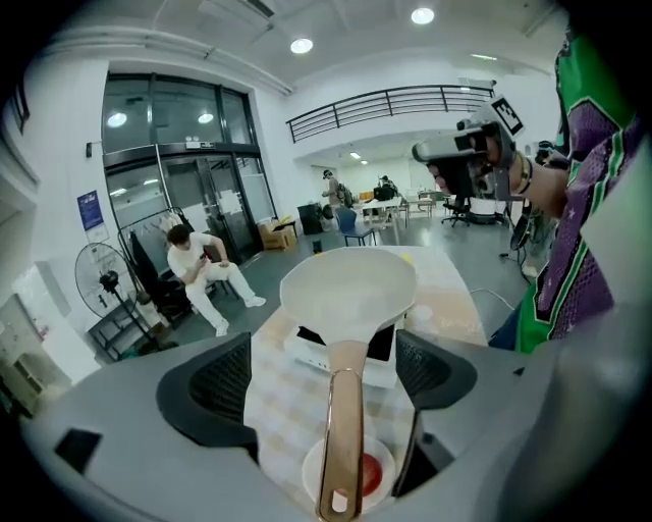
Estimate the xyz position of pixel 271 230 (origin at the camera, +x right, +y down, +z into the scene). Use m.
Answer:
(-1.425, -0.680, 3.795)

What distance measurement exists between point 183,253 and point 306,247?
2.556 meters

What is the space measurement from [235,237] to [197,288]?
2.313 m

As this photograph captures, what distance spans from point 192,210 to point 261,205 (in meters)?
2.028

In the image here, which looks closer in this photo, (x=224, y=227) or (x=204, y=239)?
(x=204, y=239)

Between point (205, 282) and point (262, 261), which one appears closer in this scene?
point (205, 282)

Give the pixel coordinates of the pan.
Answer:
(347, 289)

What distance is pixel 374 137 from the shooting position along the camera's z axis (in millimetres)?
3837

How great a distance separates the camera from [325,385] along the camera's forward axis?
11.94 inches

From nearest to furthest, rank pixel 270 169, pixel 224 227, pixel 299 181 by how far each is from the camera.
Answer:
pixel 224 227, pixel 270 169, pixel 299 181

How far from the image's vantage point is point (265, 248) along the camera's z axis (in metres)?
4.051

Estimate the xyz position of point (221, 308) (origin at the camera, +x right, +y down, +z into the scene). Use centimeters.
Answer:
(-161.0, 78.4, 202.0)

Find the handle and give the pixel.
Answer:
(341, 428)

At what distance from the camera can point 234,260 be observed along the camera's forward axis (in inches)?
134.29

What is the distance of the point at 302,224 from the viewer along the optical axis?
4.814 metres

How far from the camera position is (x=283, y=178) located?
450.7 centimetres

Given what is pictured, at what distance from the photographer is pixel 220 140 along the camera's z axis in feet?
9.182

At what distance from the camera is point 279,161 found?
4.290m

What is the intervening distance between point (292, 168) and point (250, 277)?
4.105 meters
